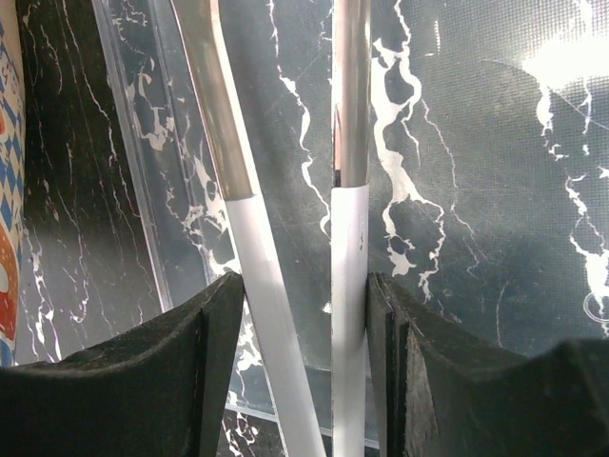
Measured in 3D, the distance from pixel 381,374 to pixel 206,192 is 0.134 meters.
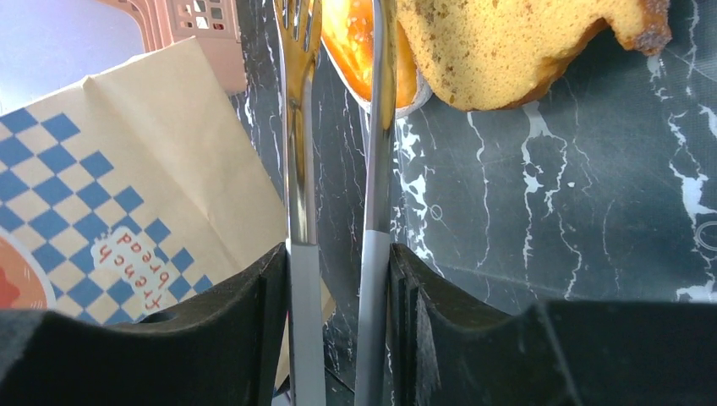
Measured in 3D, the distance from pixel 147,114 to pixel 407,56 is 0.164 meters.
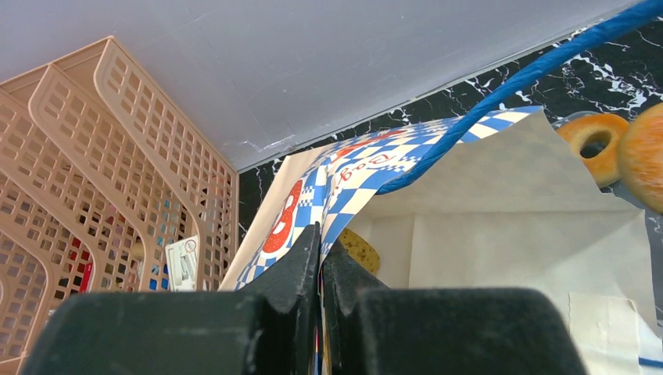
Measured in 3D, the distance from pixel 161,185 to pixel 406,42 is 0.416 meters.
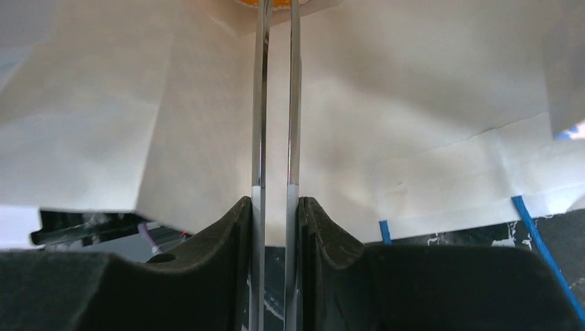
Measured in 3D, the distance from pixel 438,174 to pixel 554,227 is 0.077 meters.
